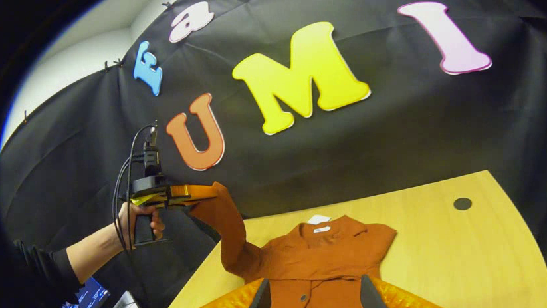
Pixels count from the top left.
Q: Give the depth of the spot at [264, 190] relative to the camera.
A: 0.826m
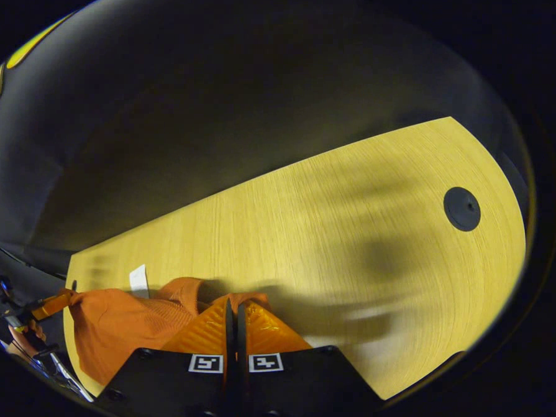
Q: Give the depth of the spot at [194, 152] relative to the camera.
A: 0.197m
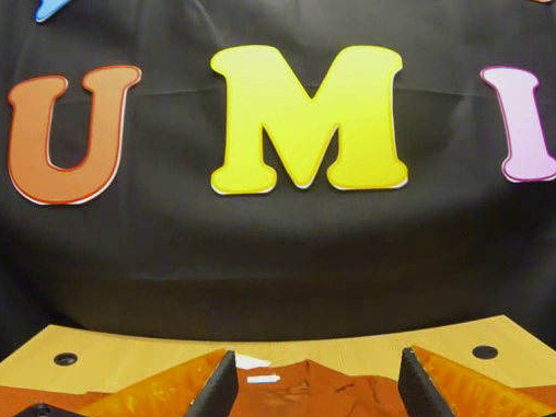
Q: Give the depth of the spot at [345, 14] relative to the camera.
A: 0.591m
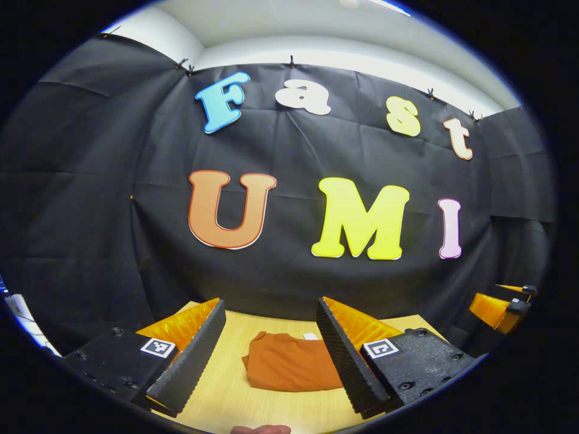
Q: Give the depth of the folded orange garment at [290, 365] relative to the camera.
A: 0.359m
